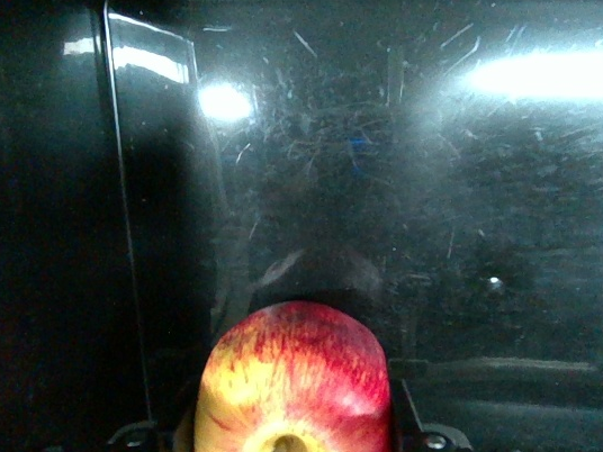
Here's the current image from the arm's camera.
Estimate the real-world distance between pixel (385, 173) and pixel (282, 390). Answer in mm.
85 mm
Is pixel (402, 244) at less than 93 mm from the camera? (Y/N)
N
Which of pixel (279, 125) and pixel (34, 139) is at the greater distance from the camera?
pixel (279, 125)
